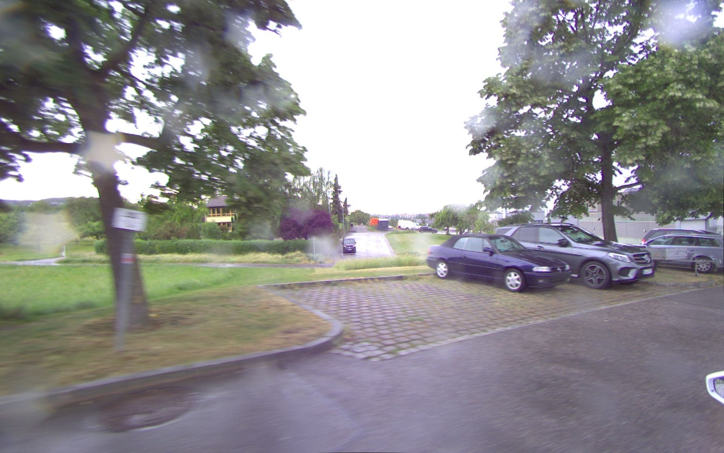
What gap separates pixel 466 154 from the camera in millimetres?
13455

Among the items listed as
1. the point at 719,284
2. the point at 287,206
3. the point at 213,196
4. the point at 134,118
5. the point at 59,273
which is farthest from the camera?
the point at 287,206

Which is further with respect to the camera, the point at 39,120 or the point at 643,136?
the point at 643,136

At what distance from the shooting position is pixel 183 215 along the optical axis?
169ft

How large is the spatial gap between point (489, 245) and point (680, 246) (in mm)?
9151

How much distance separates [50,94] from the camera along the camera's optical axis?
458 centimetres

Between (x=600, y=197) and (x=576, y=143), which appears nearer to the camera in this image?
(x=576, y=143)

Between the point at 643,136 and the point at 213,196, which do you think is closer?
the point at 213,196

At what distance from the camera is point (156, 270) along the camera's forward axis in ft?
95.5

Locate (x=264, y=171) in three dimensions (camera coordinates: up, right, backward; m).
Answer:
(1.07, -1.92, -7.10)

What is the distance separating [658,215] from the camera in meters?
19.4

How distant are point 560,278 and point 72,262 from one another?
48.7m

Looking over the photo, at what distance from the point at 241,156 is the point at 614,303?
801 centimetres

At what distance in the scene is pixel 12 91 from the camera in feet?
10.1

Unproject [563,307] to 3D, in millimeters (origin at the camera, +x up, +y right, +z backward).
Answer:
(-1504, 3954, -7397)

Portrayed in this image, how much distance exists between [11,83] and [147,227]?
188ft

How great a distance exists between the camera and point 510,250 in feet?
32.4

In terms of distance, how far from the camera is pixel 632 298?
8265 mm

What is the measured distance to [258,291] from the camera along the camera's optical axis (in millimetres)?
7802

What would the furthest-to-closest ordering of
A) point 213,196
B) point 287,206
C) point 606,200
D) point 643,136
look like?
point 287,206
point 606,200
point 643,136
point 213,196

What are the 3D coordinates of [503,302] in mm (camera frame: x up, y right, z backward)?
(-1462, 2869, -7695)

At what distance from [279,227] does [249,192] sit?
40971 millimetres

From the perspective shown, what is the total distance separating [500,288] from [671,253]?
8.62m
